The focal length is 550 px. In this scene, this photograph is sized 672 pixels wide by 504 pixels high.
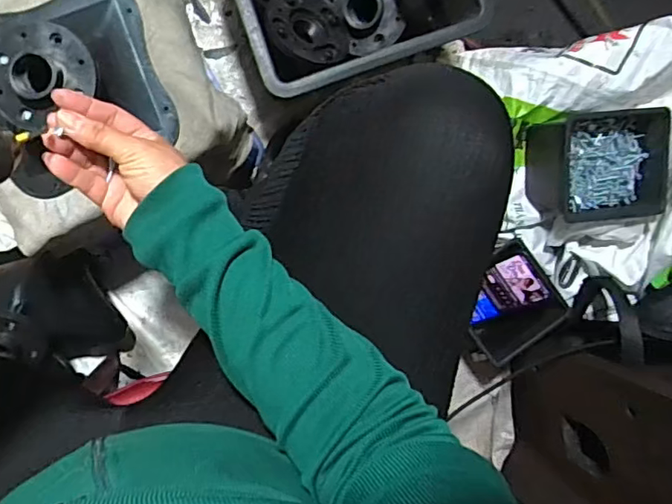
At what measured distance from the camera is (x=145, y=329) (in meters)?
0.811

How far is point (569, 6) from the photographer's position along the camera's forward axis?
0.789 meters

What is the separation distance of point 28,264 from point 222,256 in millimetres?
445

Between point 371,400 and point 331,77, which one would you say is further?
point 331,77

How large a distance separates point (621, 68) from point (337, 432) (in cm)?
63.3

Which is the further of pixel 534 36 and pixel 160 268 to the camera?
pixel 534 36

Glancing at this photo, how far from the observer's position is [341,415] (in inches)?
13.93

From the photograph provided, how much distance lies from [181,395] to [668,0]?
85.5 cm

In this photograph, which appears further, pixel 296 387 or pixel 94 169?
pixel 94 169

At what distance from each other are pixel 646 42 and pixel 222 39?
22.29 inches

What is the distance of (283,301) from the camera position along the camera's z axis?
37.6 cm

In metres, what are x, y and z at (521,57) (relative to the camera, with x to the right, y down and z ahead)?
(0.250, -0.264, 0.761)

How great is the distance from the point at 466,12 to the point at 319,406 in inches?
18.20

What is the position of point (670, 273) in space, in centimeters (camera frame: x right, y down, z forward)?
(41.6, 2.7, 71.9)

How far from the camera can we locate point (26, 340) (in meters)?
0.662

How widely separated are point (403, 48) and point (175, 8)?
24.0 cm

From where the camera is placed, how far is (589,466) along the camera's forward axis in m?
0.768

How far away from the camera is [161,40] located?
0.539 meters

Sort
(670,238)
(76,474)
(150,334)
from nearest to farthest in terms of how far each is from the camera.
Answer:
(76,474)
(670,238)
(150,334)

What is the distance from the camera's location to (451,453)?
13.51 inches

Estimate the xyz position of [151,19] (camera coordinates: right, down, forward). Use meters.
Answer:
(-0.185, -0.232, 0.534)

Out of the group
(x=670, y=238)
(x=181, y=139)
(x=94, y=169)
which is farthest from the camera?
(x=670, y=238)

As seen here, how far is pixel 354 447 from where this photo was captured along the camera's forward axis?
0.351 m
